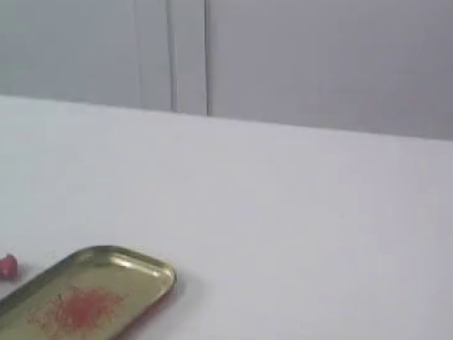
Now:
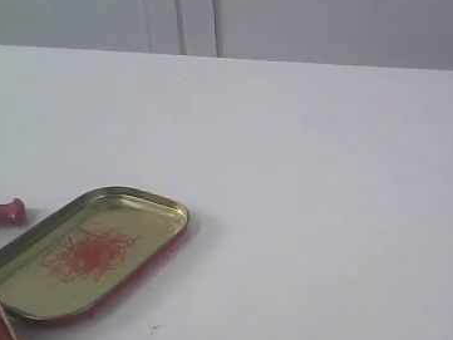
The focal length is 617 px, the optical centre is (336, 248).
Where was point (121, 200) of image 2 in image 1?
[110, 257]
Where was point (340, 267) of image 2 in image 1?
[318, 332]
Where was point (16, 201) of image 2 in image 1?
[9, 257]
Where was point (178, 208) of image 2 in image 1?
[166, 268]
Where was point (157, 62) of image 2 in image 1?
[150, 120]
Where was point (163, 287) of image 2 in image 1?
out of view
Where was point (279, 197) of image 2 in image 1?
[262, 260]
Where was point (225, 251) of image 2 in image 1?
[209, 312]
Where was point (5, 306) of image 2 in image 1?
out of view
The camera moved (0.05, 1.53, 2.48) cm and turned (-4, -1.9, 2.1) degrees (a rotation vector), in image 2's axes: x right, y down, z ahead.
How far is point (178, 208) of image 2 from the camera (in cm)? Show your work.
Match in image 1: (166, 268)
Lens distortion: small
Corrected for the turn = (166, 268) rotated by (4, 1.9, -2.1) degrees = (188, 231)
Parallax in y = 231 - 208 = 23 px
Pixels from centre = 231 - 248 = -17 px
Depth = (focal length * move down - pixels from centre * move ahead) / parallax = (617 * 1.53 - (-17) * 2.48) / 23 = (944.01 - (-42.16)) / 23 = 986.17 / 23 = 42.9 cm
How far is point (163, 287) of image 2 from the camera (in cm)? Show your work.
Match in image 1: out of view, so can't triangulate
Estimated depth ≈ 37.9 cm
